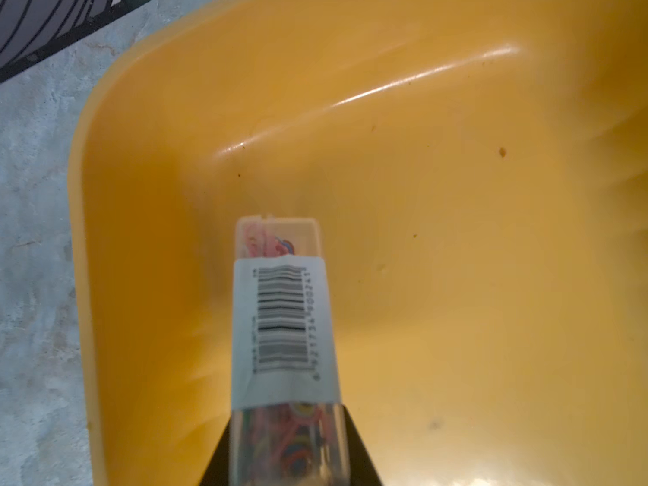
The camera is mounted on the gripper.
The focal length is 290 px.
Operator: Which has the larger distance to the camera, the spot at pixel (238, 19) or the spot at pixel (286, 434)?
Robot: It's the spot at pixel (238, 19).
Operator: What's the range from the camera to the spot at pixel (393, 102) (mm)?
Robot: That's 171 mm.
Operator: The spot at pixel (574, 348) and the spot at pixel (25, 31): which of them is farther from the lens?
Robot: The spot at pixel (25, 31) is the farther one.
